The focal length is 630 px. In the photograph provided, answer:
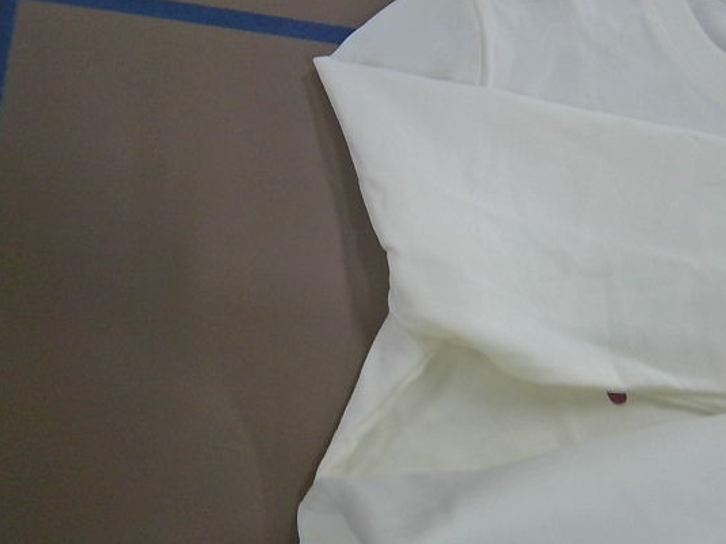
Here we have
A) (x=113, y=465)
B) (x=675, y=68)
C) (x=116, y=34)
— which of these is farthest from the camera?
(x=675, y=68)

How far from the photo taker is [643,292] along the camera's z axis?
33.5 centimetres

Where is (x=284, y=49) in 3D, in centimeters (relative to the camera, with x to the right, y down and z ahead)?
(-4.1, -11.6, 33.1)

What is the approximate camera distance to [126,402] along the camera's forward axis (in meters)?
0.30

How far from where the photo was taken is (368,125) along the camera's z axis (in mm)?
320

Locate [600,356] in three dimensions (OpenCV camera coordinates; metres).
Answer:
(0.122, 0.043, 0.326)

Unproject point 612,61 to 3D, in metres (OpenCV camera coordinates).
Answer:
(0.135, -0.114, 0.351)

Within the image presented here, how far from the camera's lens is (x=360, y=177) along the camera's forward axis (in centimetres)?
31.8

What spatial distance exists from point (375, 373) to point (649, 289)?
5.97 inches

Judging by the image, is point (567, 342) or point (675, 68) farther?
point (675, 68)

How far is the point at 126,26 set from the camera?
32.2 centimetres

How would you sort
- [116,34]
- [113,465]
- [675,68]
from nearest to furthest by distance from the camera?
[113,465] → [116,34] → [675,68]

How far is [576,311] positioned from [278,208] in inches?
6.31

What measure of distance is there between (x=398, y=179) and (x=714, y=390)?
0.20 metres

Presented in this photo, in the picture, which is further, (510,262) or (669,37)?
(669,37)

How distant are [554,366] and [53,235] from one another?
10.18 inches

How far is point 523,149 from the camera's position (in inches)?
13.15

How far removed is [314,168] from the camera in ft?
1.07

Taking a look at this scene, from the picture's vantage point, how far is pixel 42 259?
0.30 meters

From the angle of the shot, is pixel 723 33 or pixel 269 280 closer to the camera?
pixel 269 280

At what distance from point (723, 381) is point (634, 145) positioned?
13.3cm

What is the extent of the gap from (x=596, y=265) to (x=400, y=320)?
0.11 meters

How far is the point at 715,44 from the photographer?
1.182ft
